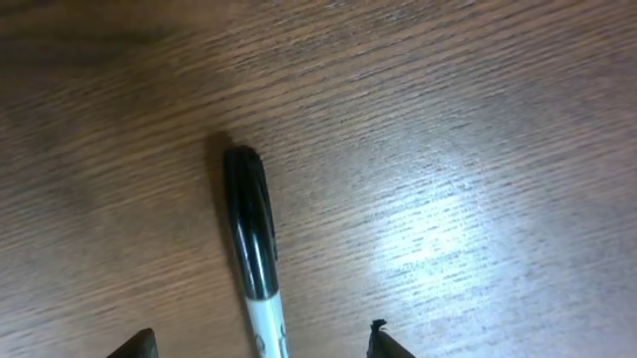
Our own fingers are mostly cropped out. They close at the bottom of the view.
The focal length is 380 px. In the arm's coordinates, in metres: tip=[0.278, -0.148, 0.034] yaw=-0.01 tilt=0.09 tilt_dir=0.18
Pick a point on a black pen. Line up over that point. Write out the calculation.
Black pen: pixel (247, 197)
Where the gripper would land: (254, 272)
Gap right in the image ≈ -0.002 m
Gap up in the image ≈ 0.026 m
Image right, in the arm's axes = (cos(yaw), sin(yaw)) = (cos(-0.01), sin(-0.01)) = (1.000, -0.010)
Image up, in the arm's axes = (-sin(yaw), cos(yaw)) = (0.010, 1.000)
Move = gap right · image right + gap up · image up = -0.002 · (1.000, -0.010) + 0.026 · (0.010, 1.000) = (-0.002, 0.026) m
New position = tip + move = (0.278, -0.148) + (-0.002, 0.026) = (0.276, -0.122) m
Length of the move = √((-0.002)² + 0.026²) = 0.026 m
Lined up to begin with (within 0.02 m)? 0.026 ≥ 0.02, so no
